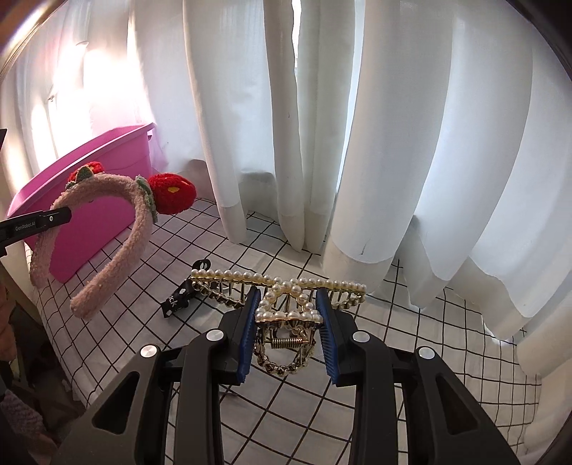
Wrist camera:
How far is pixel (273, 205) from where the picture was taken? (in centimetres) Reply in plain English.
It's roughly 38.4 cm from the lens.
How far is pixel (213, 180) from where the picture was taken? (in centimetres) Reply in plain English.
It's roughly 29.6 cm from the lens.
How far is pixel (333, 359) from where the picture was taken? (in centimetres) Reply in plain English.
It's roughly 6.8 cm from the lens.
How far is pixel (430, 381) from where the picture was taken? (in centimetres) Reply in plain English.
It's roughly 4.8 cm from the lens.
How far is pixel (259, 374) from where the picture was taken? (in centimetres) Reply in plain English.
It's roughly 20.6 cm from the lens.
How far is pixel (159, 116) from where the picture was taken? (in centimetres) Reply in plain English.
It's roughly 33.6 cm from the lens.
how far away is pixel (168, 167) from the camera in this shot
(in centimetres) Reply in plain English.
Depth: 41.4 cm.
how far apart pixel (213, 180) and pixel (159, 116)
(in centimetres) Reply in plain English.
It comes to 23.0 cm.
